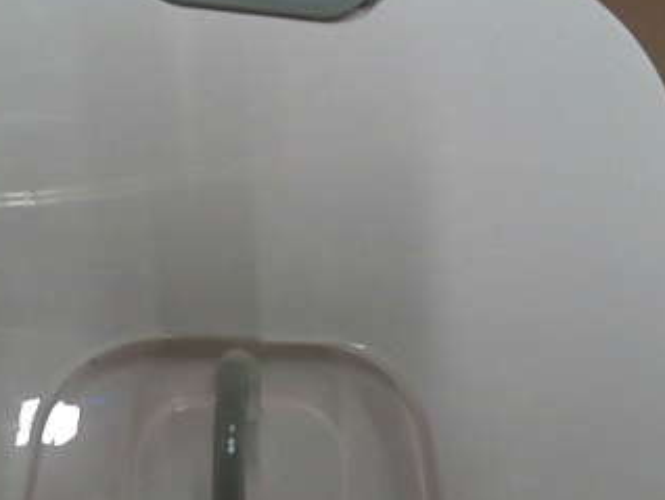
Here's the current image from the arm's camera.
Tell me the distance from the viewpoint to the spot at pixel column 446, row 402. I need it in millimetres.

Around 215 mm.

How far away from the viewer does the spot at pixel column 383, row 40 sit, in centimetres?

20.5 cm or so.

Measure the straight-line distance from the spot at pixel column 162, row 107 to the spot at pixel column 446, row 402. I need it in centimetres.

About 10.4 cm apart.

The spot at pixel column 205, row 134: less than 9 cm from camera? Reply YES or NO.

NO

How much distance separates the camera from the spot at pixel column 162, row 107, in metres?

0.195 m, roughly.

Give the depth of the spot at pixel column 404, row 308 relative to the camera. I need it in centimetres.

Its depth is about 21.3 cm.

